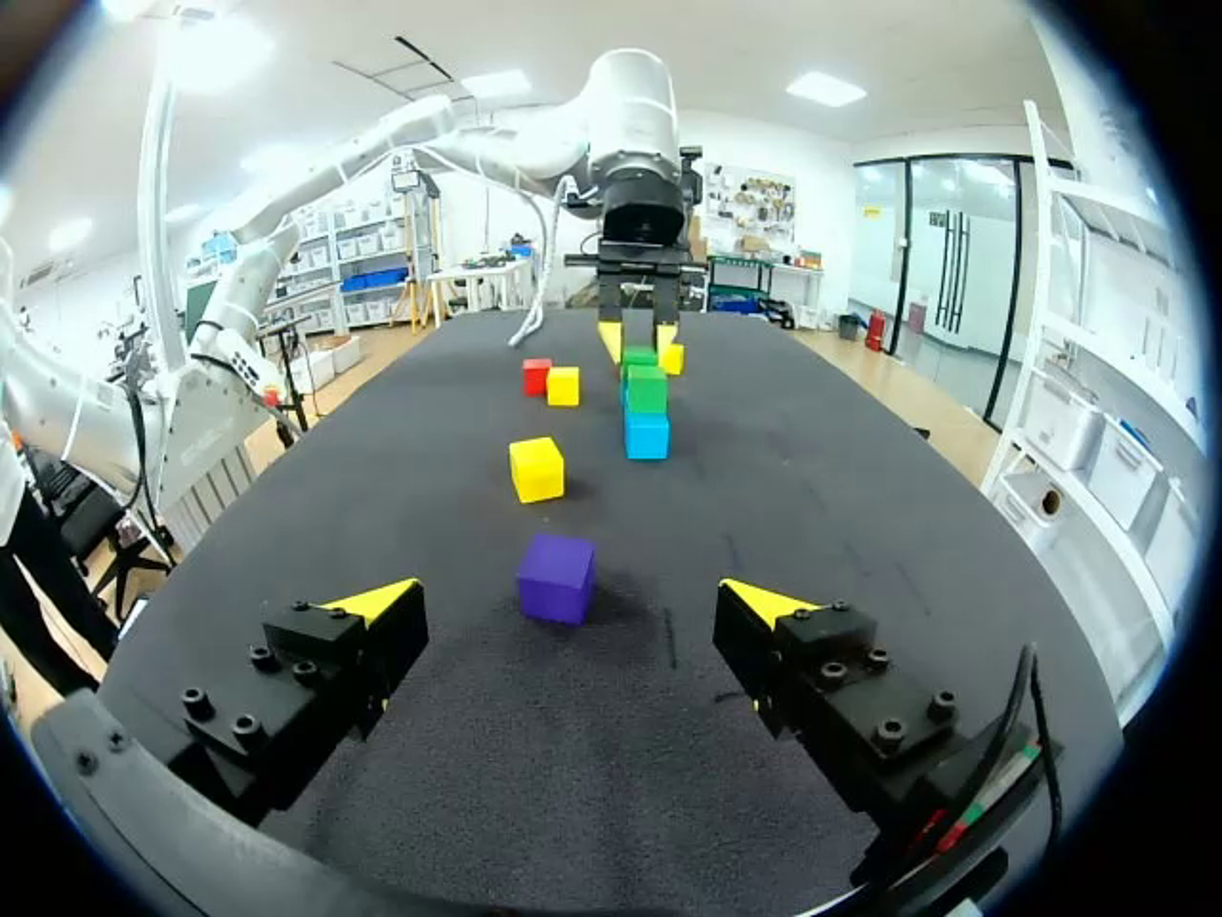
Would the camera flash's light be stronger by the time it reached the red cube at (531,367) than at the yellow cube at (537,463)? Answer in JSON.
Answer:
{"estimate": "no"}
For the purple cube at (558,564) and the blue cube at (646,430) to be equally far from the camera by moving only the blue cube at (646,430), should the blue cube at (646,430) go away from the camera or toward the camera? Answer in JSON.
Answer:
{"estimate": "toward the camera"}
